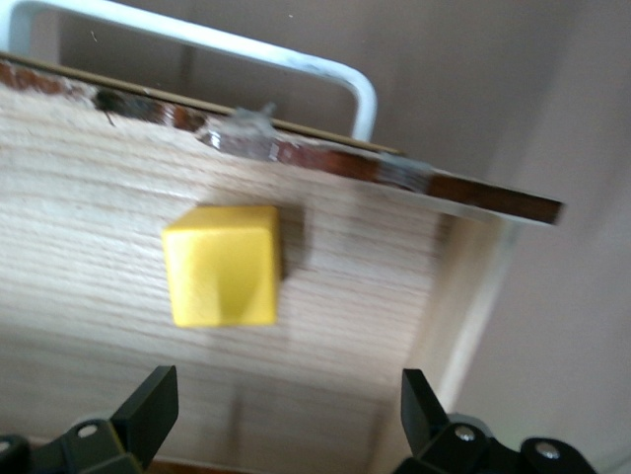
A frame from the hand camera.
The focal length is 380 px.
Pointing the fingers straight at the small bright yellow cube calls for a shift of 1 in to the left and 2 in up.
